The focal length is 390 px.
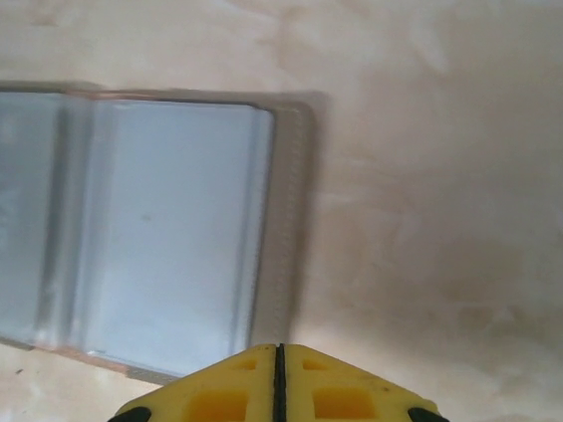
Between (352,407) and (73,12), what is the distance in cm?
17.3

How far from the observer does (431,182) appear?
12.4 cm

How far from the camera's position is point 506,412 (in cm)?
11.8

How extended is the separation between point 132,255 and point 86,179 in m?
0.037

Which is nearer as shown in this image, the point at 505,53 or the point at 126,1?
the point at 505,53

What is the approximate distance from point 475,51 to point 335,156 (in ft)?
0.177

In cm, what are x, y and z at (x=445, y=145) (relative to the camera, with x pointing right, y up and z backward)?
(5.2, 2.1, -12.4)

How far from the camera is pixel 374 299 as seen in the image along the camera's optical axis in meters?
0.128

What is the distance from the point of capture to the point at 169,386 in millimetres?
70

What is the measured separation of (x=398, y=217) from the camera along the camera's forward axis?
0.415 ft

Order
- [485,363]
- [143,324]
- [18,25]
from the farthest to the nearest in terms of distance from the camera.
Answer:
[18,25] > [143,324] > [485,363]

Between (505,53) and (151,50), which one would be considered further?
(151,50)

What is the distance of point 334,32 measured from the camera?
0.434 ft

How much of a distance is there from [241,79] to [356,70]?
0.040m

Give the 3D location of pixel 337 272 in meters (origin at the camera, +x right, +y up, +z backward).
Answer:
(0.019, -0.020, -0.130)

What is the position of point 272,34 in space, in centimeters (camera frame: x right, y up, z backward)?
(-0.3, 6.2, -13.7)

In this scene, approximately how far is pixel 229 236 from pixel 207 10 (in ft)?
0.271

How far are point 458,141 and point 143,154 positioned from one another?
110 millimetres

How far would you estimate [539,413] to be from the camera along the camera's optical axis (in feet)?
0.381

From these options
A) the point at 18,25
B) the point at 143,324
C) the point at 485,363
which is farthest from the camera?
the point at 18,25

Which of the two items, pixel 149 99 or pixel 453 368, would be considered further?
pixel 149 99

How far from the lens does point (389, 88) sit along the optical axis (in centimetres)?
12.8

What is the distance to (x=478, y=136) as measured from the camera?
0.399 feet
